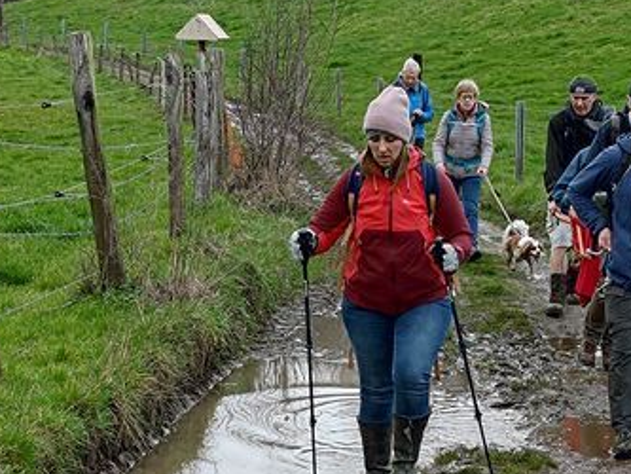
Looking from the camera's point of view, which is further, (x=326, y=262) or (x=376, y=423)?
(x=326, y=262)

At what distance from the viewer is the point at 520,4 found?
39.1 metres

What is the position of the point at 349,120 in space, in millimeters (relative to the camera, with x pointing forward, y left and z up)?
(27345, -716, 2438)

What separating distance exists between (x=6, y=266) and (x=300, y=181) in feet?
26.3

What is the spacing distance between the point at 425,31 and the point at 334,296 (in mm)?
26290

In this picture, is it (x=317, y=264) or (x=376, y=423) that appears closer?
(x=376, y=423)

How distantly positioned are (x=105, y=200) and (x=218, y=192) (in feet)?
19.5

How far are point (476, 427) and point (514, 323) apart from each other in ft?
10.1

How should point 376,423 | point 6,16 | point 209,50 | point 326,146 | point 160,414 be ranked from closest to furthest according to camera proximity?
point 376,423 < point 160,414 < point 209,50 < point 326,146 < point 6,16

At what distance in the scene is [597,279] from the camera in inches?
419

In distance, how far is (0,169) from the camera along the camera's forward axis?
20.0 m

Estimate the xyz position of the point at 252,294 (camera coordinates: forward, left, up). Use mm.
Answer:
(12274, 589, -546)

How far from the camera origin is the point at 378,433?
7.46 m

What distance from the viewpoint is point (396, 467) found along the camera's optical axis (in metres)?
7.48

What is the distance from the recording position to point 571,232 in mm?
11626

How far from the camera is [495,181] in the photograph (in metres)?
19.9

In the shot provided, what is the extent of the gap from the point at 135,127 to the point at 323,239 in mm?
17528

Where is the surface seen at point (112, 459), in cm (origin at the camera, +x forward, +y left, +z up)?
(828, 129, -142)

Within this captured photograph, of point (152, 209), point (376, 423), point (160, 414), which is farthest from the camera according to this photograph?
point (152, 209)

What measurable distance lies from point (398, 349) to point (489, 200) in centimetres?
1180

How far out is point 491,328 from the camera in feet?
38.5

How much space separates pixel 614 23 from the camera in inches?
1363

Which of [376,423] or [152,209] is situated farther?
[152,209]
